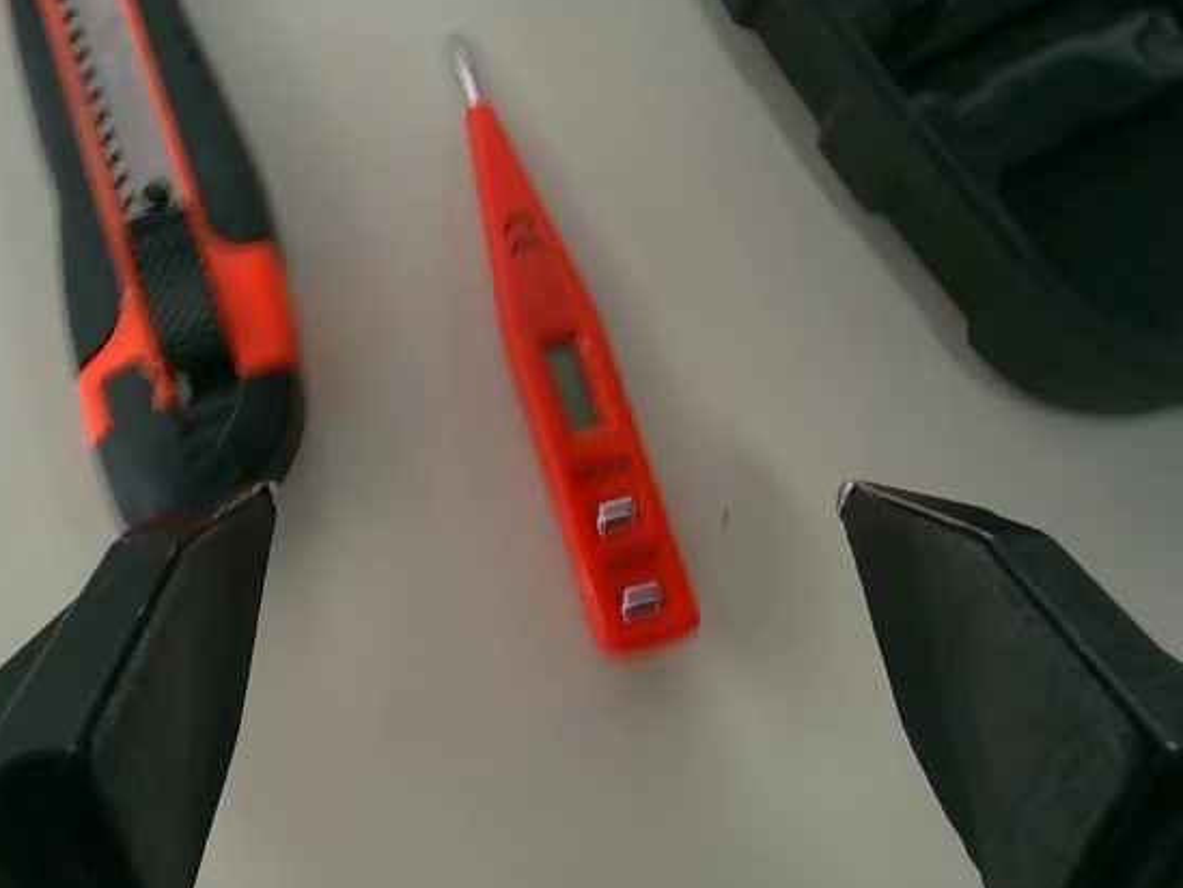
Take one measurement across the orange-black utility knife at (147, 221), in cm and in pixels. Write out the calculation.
Real span ≈ 4.0 cm
Endpoints: (62, 237), (265, 200)
Span in pixels = √((265 − 62)² + (237 − 200)²) = 206 px
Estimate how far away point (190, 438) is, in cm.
14.2
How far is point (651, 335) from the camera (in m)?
0.156
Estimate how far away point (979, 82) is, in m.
0.154
